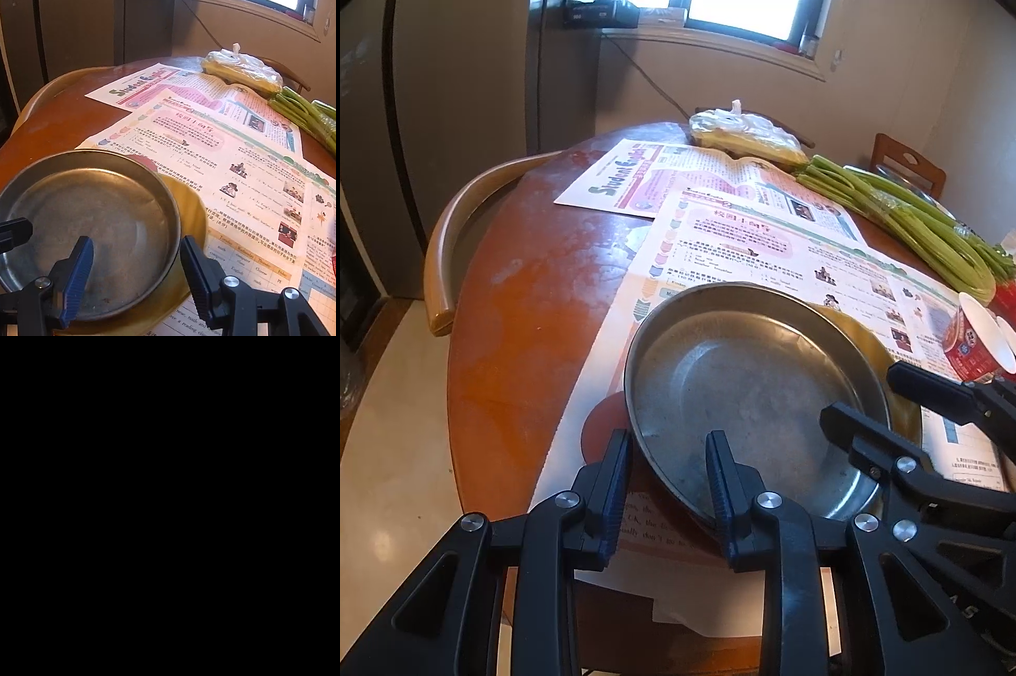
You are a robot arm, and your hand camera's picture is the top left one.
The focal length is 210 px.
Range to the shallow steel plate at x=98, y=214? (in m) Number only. 0.153
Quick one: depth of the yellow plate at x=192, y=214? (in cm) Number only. 14.8
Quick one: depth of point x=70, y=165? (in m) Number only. 0.170
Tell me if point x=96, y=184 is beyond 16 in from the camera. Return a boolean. false
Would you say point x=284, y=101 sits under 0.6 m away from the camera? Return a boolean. true
